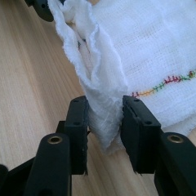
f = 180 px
1. Which is the closer of the two, the cloth at 162,49 or the spot at pixel 82,138?
Between the cloth at 162,49 and the spot at pixel 82,138, the one closer to the camera is the spot at pixel 82,138.
2. Give me the depth of the spot at pixel 0,72.
In this image, the depth of the spot at pixel 0,72 is roughly 6.0 inches.
3. The spot at pixel 76,9: less than 3 inches from camera? (yes/no)
no
